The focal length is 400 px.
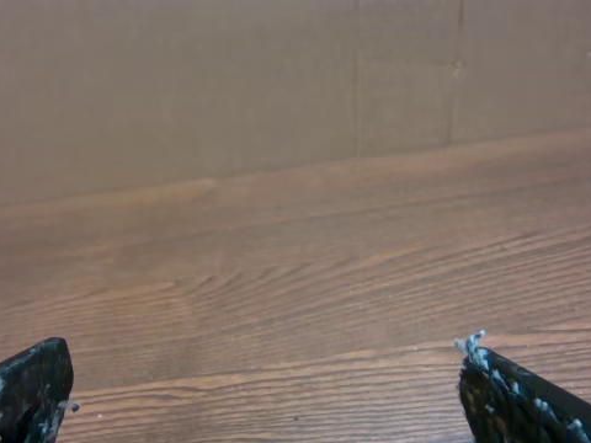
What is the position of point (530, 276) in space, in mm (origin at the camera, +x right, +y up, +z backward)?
(205, -48, -360)

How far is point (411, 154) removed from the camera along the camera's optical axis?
2.026ft

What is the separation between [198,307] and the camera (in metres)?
0.359

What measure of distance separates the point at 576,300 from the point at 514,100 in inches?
15.58

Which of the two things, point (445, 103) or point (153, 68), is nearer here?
point (153, 68)

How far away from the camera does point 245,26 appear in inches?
20.62

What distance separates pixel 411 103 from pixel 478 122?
11.5 cm

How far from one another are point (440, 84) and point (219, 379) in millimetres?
514

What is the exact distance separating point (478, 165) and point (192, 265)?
40.6 centimetres

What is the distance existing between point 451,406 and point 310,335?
0.111 metres

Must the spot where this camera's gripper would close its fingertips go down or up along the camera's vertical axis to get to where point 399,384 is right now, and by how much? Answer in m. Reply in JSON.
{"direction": "down", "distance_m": 0.078}

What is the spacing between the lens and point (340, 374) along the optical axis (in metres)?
0.287

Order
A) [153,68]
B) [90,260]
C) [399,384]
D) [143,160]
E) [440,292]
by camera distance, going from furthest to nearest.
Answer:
[143,160]
[153,68]
[90,260]
[440,292]
[399,384]

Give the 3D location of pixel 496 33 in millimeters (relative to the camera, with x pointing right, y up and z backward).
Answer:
(280, 262, -570)

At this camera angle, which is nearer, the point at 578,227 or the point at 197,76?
the point at 578,227

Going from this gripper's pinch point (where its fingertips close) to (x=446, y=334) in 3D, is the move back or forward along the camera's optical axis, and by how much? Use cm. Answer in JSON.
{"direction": "forward", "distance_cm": 21.7}

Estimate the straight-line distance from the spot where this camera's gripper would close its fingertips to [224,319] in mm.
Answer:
260

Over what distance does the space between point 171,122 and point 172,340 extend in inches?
13.94

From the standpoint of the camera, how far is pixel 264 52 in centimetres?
54.3

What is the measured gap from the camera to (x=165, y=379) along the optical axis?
293 millimetres

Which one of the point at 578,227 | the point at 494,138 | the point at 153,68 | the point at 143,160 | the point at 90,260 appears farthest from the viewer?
the point at 494,138

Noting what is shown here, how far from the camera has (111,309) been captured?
0.367 metres

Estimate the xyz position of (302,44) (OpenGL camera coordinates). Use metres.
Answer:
(0.008, 0.240, -0.544)

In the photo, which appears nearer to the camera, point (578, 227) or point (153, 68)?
point (578, 227)

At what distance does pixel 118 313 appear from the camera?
362 mm

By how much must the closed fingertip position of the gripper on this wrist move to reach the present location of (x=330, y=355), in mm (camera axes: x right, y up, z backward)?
(32, -67, -208)

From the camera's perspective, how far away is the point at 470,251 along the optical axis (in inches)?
15.63
